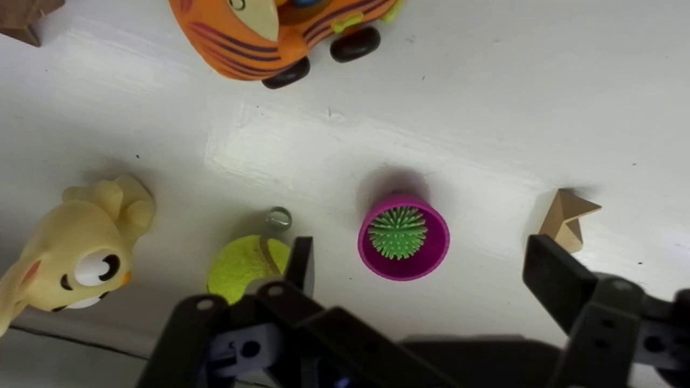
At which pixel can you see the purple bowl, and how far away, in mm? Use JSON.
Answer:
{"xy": [436, 258], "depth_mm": 263}

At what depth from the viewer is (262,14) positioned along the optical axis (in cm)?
16.5

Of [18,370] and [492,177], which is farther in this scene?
[18,370]

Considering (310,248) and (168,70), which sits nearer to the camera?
(310,248)

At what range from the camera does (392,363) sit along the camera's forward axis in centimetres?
7.8

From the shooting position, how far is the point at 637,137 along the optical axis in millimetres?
255

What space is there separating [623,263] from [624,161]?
85 millimetres

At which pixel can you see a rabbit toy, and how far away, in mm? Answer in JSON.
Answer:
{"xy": [80, 253], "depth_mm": 203}

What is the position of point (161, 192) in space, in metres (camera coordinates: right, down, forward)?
(-0.130, -0.003, 0.277)

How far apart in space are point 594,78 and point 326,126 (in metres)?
0.165

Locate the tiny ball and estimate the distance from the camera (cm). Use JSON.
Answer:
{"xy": [398, 232], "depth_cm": 26.4}

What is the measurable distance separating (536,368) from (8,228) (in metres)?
0.357

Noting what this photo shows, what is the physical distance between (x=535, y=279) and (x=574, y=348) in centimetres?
7.4

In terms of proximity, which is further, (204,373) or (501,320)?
(501,320)

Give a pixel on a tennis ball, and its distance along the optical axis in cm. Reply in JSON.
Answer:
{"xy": [245, 267], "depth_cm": 24.5}

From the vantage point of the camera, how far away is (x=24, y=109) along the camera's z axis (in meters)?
0.253

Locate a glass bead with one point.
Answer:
(279, 219)

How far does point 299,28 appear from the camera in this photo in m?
0.177

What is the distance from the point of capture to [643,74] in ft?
0.780

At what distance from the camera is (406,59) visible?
0.772 feet

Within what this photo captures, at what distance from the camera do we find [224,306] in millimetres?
106

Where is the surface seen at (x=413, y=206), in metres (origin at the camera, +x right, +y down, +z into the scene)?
(0.044, 0.007, 0.262)
